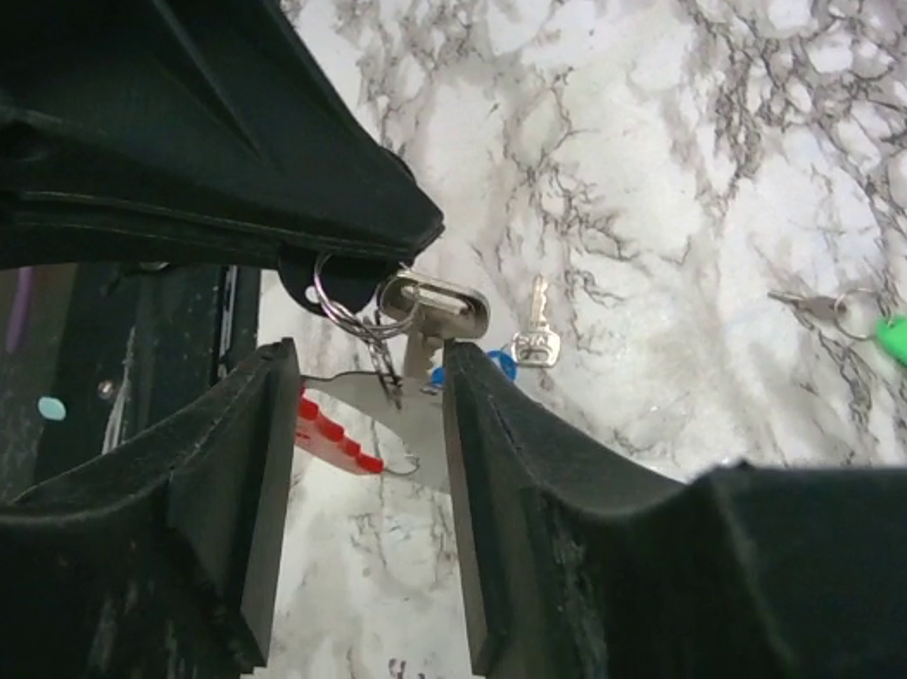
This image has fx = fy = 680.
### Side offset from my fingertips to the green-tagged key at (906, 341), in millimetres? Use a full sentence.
The TCP must translate sideways to align with the green-tagged key at (906, 341), by 230 mm to the right.

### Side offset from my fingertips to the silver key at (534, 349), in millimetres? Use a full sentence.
The TCP must translate sideways to align with the silver key at (534, 349), by 79 mm to the right.

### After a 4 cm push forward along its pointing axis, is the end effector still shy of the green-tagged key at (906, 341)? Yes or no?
Yes.

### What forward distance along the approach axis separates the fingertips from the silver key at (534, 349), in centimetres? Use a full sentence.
The approach depth from the fingertips to the silver key at (534, 349) is about 12 cm.

